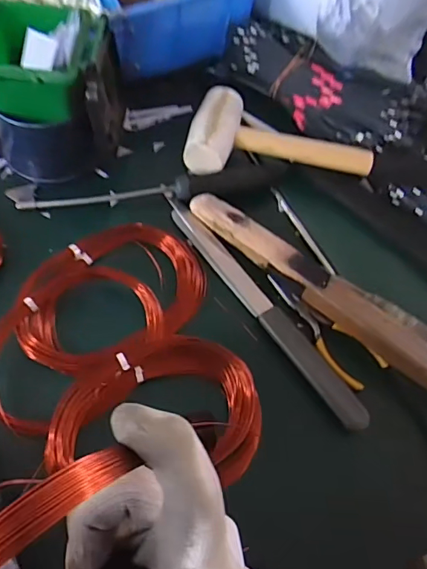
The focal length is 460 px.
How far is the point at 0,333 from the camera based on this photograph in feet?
1.136

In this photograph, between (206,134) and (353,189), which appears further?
(353,189)

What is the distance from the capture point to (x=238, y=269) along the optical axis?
16.71 inches

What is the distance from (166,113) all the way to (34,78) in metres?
0.186

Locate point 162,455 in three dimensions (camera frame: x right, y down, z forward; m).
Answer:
(-0.018, 0.061, 0.155)

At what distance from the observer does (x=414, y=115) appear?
47.5cm

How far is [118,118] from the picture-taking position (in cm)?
45.6

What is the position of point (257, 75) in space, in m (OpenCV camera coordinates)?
(0.042, -0.216, 0.513)

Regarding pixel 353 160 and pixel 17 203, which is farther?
pixel 353 160

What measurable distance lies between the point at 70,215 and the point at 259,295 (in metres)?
0.195

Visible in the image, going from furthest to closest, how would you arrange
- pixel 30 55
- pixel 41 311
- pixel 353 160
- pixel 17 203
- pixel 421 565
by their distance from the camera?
1. pixel 421 565
2. pixel 353 160
3. pixel 17 203
4. pixel 41 311
5. pixel 30 55

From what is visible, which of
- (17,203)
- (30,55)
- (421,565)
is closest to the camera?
(30,55)

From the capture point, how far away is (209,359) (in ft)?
1.196

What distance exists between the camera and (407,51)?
0.520 m

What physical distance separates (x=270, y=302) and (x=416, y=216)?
17.2 centimetres

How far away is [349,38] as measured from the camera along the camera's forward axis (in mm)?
488

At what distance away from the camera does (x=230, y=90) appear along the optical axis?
0.474 metres

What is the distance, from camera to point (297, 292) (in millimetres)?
411

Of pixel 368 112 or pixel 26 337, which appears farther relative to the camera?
pixel 368 112

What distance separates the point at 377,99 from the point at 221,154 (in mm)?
169

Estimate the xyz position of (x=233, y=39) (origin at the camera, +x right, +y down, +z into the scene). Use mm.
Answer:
(17, -252, 511)

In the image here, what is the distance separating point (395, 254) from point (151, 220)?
241mm

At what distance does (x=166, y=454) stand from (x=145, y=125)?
0.419 metres
